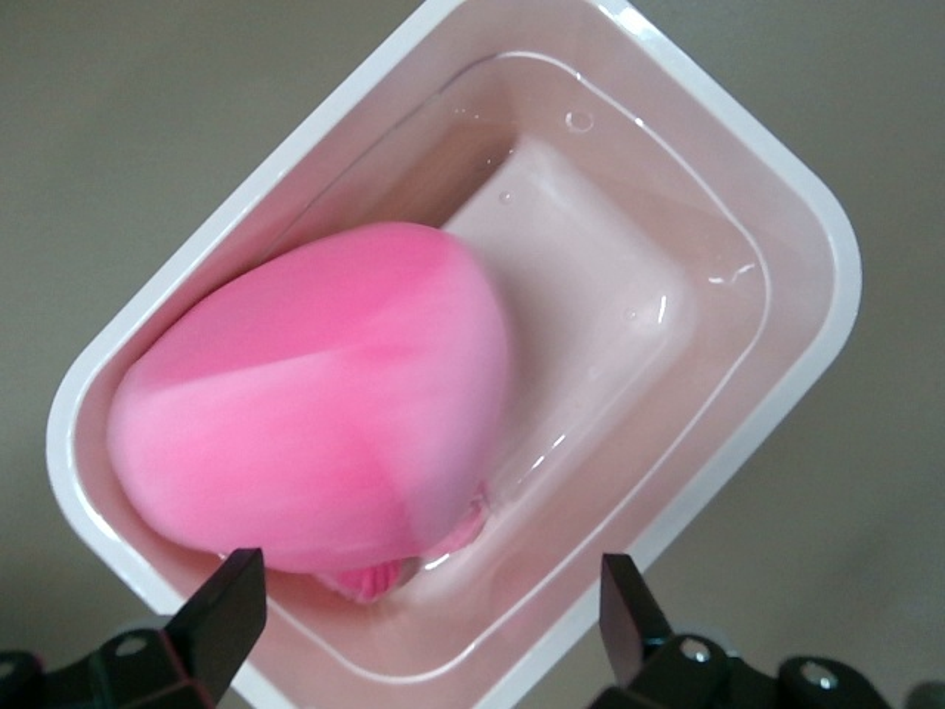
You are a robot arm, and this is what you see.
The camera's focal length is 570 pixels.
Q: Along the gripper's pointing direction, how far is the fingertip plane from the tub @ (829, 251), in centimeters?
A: 9.2 cm.
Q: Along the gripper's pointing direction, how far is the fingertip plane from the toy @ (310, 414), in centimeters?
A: 8.6 cm.
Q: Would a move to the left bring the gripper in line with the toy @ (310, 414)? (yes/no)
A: Yes.
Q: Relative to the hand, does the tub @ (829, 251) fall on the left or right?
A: Right.
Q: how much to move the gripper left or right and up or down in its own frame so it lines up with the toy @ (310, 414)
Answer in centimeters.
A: Left by 6.0 cm, up by 2.5 cm.
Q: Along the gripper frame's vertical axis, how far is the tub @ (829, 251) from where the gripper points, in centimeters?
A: Up by 9.5 cm.
